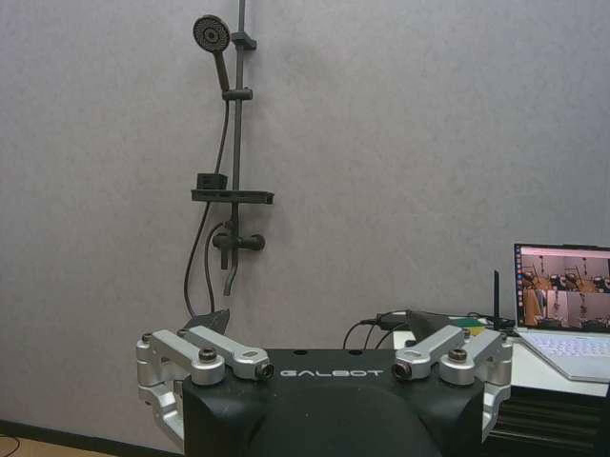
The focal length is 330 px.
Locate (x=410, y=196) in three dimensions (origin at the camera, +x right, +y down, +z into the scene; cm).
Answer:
(36.4, -6.6, 115.7)

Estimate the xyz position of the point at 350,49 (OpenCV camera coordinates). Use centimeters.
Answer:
(15.9, -59.5, 118.2)

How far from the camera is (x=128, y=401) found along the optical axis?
1385mm

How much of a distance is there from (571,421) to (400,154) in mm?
821

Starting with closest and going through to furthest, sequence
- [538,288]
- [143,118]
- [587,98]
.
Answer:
[538,288] → [587,98] → [143,118]

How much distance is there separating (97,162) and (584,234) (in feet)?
5.95

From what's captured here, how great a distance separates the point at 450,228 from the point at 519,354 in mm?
456

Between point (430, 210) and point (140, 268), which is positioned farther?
point (140, 268)

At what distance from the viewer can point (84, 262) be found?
140.2 cm

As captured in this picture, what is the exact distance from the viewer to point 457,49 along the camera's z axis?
1119mm

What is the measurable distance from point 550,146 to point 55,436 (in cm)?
227.5

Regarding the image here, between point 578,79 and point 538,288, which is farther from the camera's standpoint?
point 578,79

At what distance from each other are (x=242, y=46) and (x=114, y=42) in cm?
57.8

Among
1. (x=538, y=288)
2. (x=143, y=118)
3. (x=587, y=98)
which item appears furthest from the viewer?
(x=143, y=118)

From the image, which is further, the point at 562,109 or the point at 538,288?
the point at 562,109

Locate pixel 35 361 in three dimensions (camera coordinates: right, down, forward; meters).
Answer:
(-1.206, 0.652, 1.469)

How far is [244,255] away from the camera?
4.171 feet

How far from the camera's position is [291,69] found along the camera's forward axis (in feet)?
4.01

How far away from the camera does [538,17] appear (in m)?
1.07

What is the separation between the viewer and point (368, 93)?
46.25 inches

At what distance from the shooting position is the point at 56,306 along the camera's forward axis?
1437 mm

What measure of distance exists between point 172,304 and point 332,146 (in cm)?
88.5

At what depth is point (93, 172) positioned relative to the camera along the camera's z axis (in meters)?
1.38
